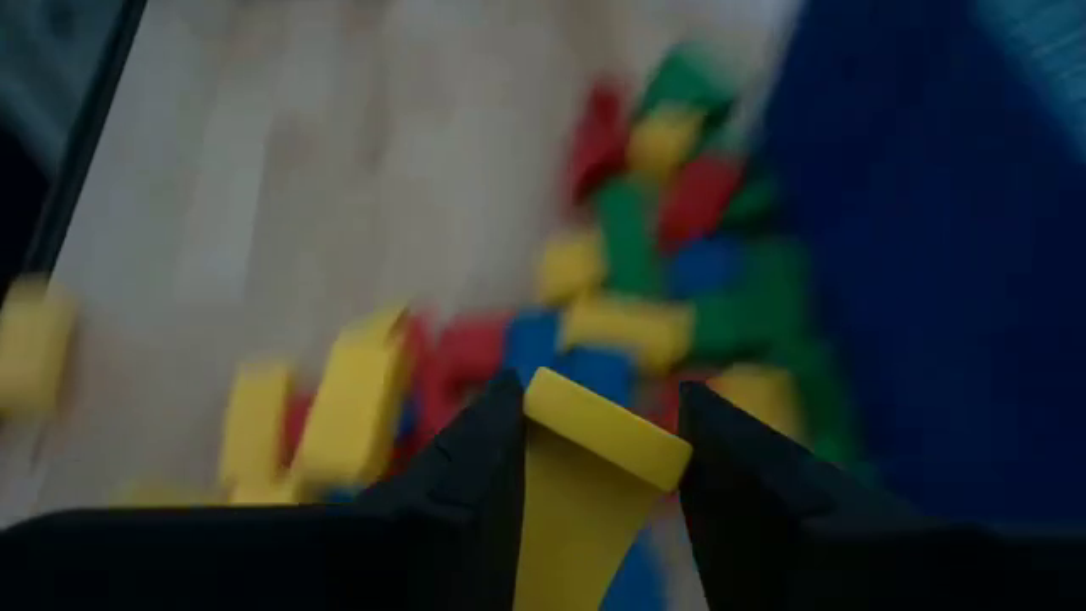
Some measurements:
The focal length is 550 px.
Find the depth of the longer yellow block near (39,308). Report lengths in cm. Format: JSON
=> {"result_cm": 29.6}
Edge to edge, how wide is the small yellow plastic cube near (666,133)? Report lengths in cm. Format: JSON
=> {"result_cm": 3.8}
Depth reading at the small yellow plastic cube near (666,133)? Report lengths in cm. Format: JSON
=> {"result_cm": 34.2}
